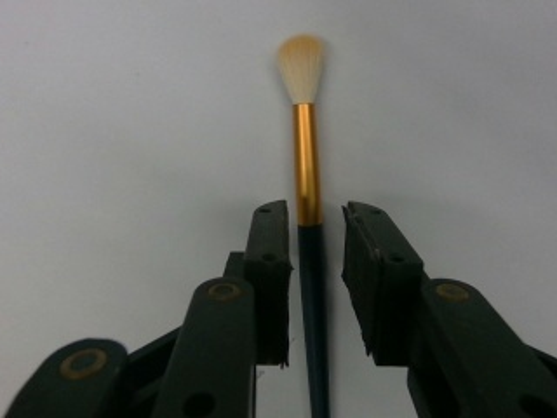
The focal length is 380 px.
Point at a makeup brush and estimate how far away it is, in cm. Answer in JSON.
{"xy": [300, 53], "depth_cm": 10.3}
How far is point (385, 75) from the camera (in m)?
0.109
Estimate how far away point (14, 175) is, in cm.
12.0
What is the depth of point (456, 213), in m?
0.117
